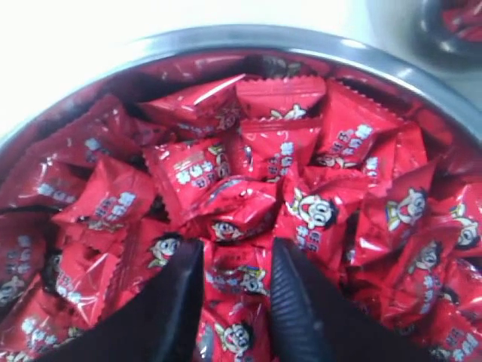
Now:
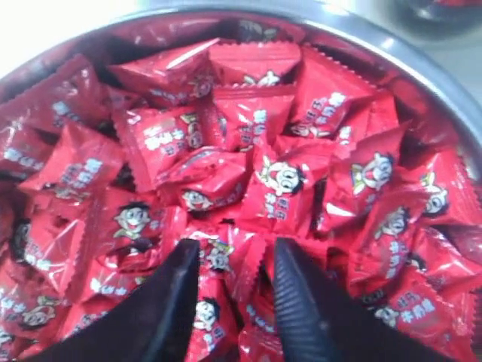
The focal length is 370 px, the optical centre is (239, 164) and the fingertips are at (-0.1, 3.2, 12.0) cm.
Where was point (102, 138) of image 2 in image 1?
[135, 172]
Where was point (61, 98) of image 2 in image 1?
[93, 135]
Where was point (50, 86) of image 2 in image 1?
[82, 124]
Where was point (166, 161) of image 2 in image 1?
[198, 194]
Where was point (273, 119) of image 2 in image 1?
[300, 151]
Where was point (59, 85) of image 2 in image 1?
[90, 123]
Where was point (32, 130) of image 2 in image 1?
[64, 165]
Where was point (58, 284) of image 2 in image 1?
[88, 317]
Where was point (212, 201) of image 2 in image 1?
[242, 232]
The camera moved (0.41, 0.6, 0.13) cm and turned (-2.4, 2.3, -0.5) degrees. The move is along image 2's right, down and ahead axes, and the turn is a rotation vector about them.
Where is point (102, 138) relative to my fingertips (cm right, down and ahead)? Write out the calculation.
Same point in image 1: (135, 172)
Lens distortion: small
Corrected for the turn = (135, 172) rotated by (2.4, -2.3, 0.5) degrees = (119, 156)
Disparity in y = 156 - 138 = 18 px
Pixels from centre = 156 - 164 = -8 px
Depth = (focal length · move down - pixels from centre · move ahead) / disparity = (370 · 0.6 - (-8) · 0.13) / 18 = (222 - (-1.04)) / 18 = 223.04 / 18 = 12.4 cm
Right of the camera = (x - centre x) · depth / focal length = (102 - 239) · 12.4 / 370 = -4.6 cm
Down from the camera = (y - centre y) · depth / focal length = (138 - 164) · 12.4 / 370 = -0.9 cm
Offset = (right, down, depth) - fingertips = (-4.6, -0.9, 12.4) - (-0.1, 3.2, 12.0) = (-4.5, -4.1, 0.4) cm
Would closing now pinch that exact spot? no
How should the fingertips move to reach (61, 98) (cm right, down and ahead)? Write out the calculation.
Same point in image 1: (93, 135)
Lens distortion: small
Corrected for the turn = (93, 135) rotated by (2.4, -2.3, 0.5) degrees = (75, 117)
Disparity in y = 117 - 98 = 19 px
Pixels from centre = 117 - 164 = -47 px
Depth = (focal length · move down - pixels from centre · move ahead) / disparity = (370 · 0.6 - (-47) · 0.13) / 19 = (222 - (-6.11)) / 19 = 228.11 / 19 = 12.0 cm
Right of the camera = (x - centre x) · depth / focal length = (61 - 239) · 12.0 / 370 = -5.8 cm
Down from the camera = (y - centre y) · depth / focal length = (98 - 164) · 12.0 / 370 = -2.1 cm
Offset = (right, down, depth) - fingertips = (-5.8, -2.1, 12.0) - (-0.1, 3.2, 12.0) = (-5.7, -5.3, 0.0) cm
Would closing now pinch that exact spot? no
